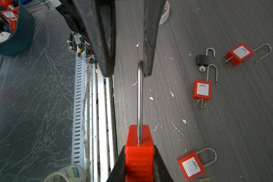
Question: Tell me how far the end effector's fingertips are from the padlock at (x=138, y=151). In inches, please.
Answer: 1.1 inches.

